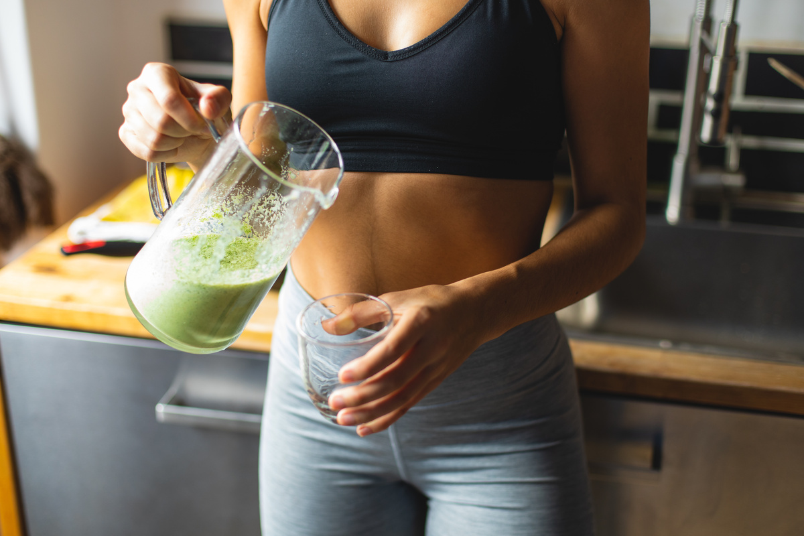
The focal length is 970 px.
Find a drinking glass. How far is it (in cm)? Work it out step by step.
Location: (338, 341)
Edge pixels: (308, 394), (364, 294)
Apparent size = sqrt((364 - 308)^2 + (394 - 294)^2) = 115 px
Physical size ≈ 9.3 cm
Depth = focal length * physical size / apparent size = 970 * 9.3 / 115 = 78.4 cm
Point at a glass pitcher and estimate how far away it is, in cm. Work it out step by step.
Location: (232, 228)
Edge pixels: (154, 336), (309, 119)
Apparent size = sqrt((309 - 154)^2 + (336 - 119)^2) = 267 px
Physical size ≈ 22.5 cm
Depth = focal length * physical size / apparent size = 970 * 22.5 / 267 = 81.7 cm
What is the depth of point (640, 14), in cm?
89.1
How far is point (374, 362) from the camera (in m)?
0.727
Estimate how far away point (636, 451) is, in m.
1.193
